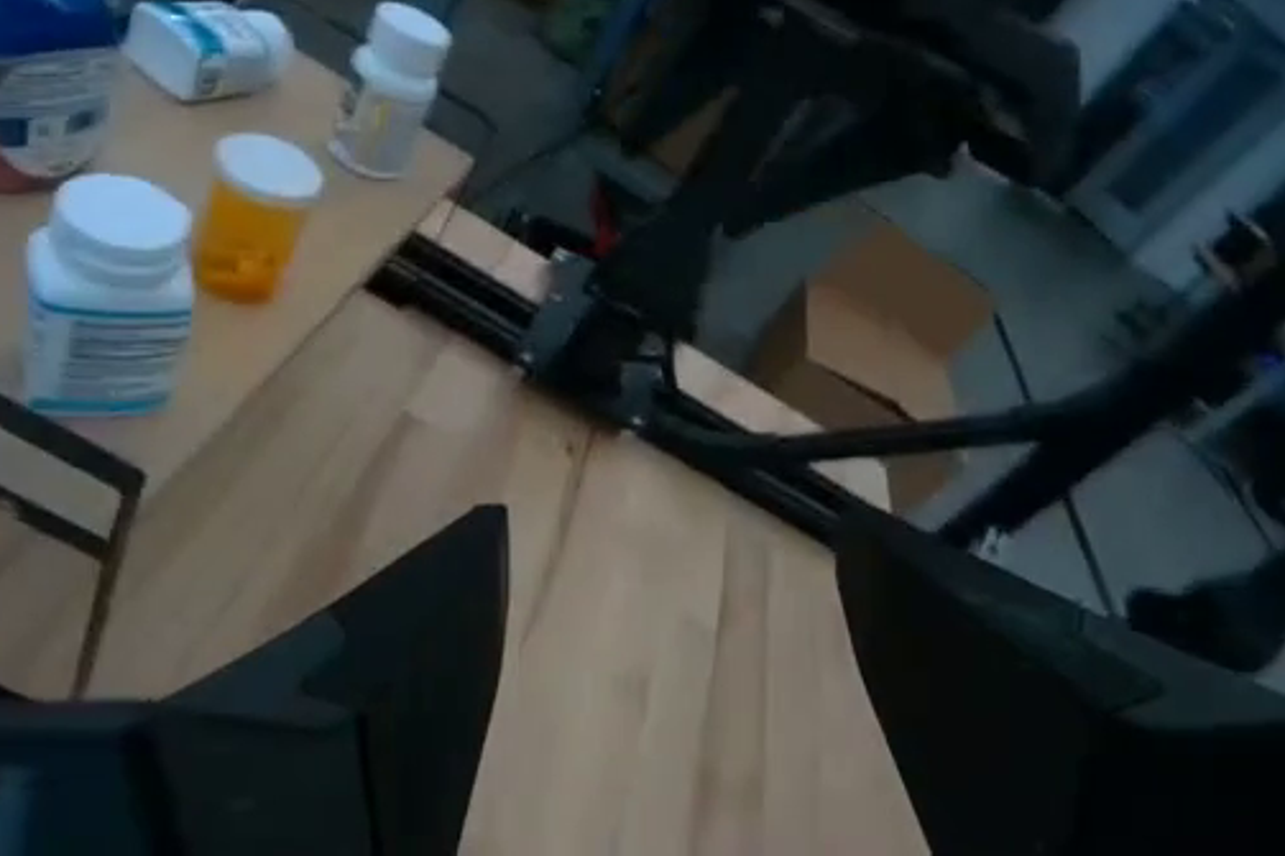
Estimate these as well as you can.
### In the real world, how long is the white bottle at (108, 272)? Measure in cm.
8.7

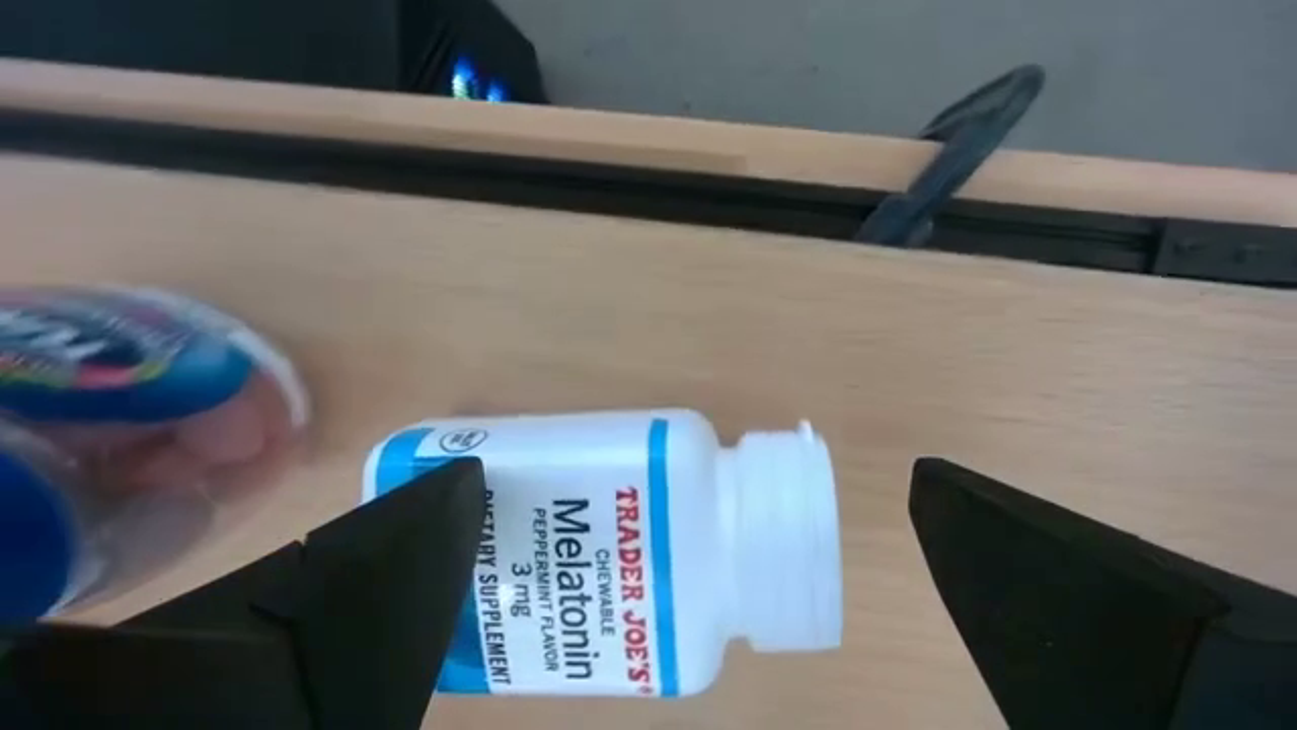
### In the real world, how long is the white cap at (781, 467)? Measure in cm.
4.0

